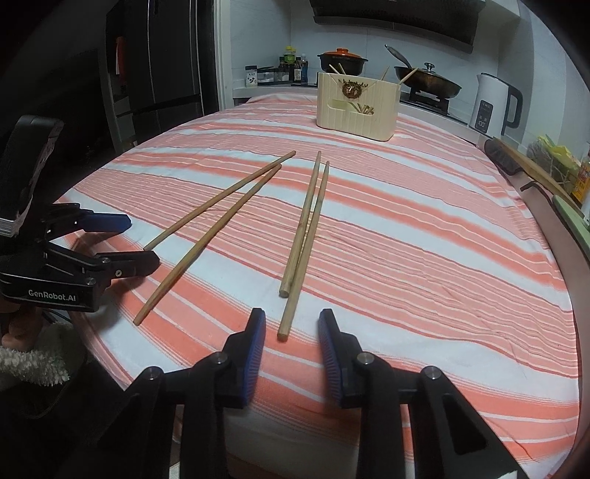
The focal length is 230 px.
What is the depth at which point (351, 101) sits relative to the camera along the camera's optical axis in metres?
0.353

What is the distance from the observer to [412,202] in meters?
0.221

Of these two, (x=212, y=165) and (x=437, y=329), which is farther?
(x=212, y=165)

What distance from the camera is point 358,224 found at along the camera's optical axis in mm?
190

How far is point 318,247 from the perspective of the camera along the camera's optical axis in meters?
0.169

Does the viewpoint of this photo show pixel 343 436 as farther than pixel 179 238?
No

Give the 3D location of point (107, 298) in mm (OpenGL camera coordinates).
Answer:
(-135, -32, -124)

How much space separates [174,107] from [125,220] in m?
1.183

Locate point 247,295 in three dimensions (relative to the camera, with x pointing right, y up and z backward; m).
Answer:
(-0.027, -0.025, -0.137)

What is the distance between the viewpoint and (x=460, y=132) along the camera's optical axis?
528 mm

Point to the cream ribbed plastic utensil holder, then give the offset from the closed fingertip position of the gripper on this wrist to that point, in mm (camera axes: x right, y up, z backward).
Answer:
(357, 107), offset (127, 321, -227)

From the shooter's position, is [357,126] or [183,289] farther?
[357,126]

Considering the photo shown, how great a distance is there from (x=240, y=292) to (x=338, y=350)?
0.077 m

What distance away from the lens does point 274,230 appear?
0.182m

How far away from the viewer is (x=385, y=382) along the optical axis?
0.191 ft

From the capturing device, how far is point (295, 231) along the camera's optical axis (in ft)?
0.595

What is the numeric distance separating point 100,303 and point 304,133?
0.407m

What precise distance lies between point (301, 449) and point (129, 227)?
235 millimetres
